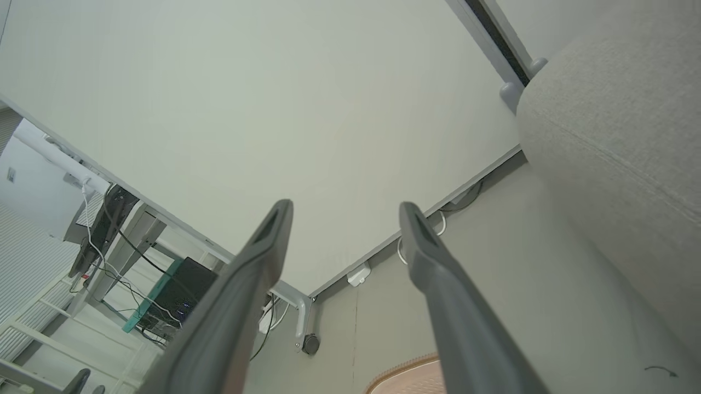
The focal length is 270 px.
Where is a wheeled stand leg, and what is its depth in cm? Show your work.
Pixel: (308, 341)
Edge pixels: (287, 284), (316, 352)
Apparent size = sqrt((316 - 287)**2 + (352 - 284)**2) = 74 px
Real size ~ 25.8 cm
Distance = focal length * real size / apparent size = 270 * 25.8 / 74 = 94.1 cm
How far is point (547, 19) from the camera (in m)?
0.559
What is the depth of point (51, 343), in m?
1.687
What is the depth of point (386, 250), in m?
0.994
